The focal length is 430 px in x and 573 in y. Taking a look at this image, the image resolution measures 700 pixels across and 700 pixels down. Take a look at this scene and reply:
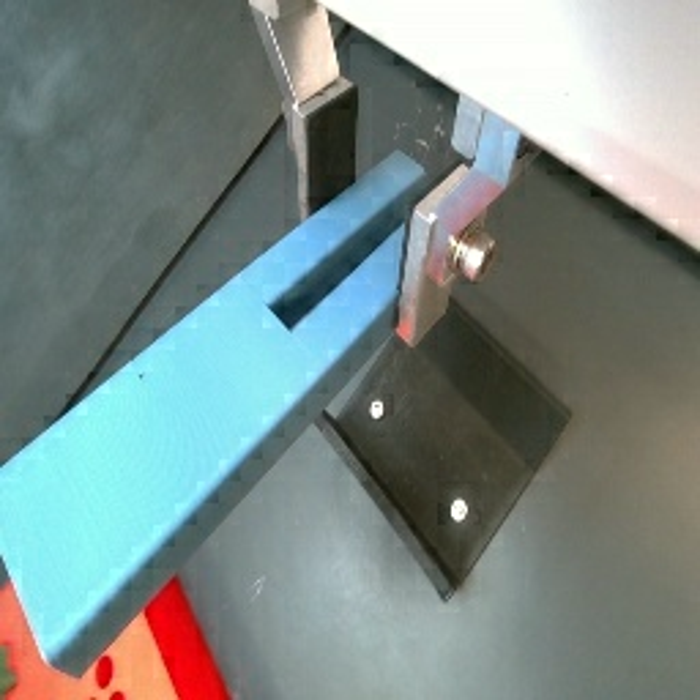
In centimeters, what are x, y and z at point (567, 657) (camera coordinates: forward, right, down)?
(24.8, 13.2, 13.4)

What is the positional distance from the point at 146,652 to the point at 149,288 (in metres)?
0.242

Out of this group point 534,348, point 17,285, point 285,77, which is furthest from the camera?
point 17,285

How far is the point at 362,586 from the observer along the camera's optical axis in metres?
0.292

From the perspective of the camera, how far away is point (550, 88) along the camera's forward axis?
6.6cm

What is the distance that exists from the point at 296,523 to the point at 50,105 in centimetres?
33.1

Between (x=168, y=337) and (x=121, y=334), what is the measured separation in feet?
1.103

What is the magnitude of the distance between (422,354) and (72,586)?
25.3cm

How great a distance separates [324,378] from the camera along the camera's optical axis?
12.3 centimetres

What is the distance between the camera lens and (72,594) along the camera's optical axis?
0.090 m

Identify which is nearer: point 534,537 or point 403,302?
point 403,302

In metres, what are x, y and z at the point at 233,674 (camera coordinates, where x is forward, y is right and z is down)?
(0.304, -0.077, 0.173)

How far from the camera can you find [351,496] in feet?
1.017

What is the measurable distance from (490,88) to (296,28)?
7.3cm

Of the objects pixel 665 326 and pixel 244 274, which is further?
pixel 665 326

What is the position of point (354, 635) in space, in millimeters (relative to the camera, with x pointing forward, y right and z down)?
(286, 8, 143)

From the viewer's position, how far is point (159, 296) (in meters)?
0.413

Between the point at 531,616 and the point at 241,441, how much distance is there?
230mm

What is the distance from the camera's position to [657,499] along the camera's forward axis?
25.3 centimetres

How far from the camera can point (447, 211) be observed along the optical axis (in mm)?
112

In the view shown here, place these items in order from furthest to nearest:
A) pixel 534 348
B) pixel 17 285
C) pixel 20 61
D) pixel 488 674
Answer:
pixel 17 285, pixel 20 61, pixel 534 348, pixel 488 674

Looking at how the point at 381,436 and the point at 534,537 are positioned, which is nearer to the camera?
the point at 534,537

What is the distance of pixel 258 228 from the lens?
397mm
